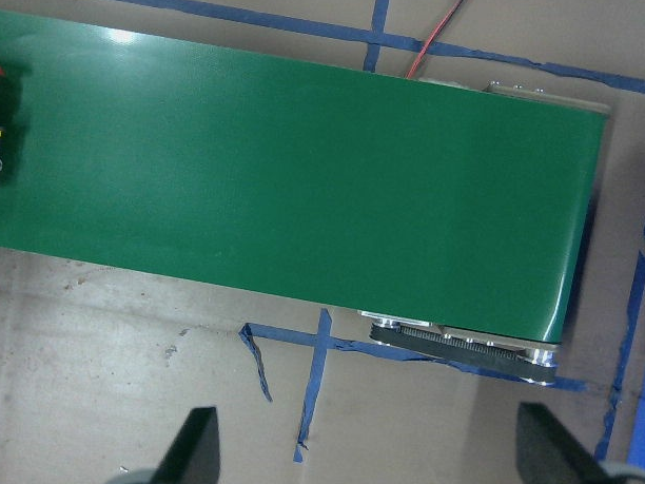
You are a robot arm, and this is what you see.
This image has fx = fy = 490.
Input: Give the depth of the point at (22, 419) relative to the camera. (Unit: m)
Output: 0.405 meters from the camera.
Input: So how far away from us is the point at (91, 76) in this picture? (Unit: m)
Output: That's 0.312 meters.
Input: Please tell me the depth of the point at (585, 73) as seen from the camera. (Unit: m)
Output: Roughly 0.371 meters from the viewpoint.
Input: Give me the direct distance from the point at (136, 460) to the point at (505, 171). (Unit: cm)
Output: They're about 36.3 centimeters apart.
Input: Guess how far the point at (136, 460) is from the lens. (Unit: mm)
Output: It's about 405 millimeters away.
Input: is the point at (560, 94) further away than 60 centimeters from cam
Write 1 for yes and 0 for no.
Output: 0
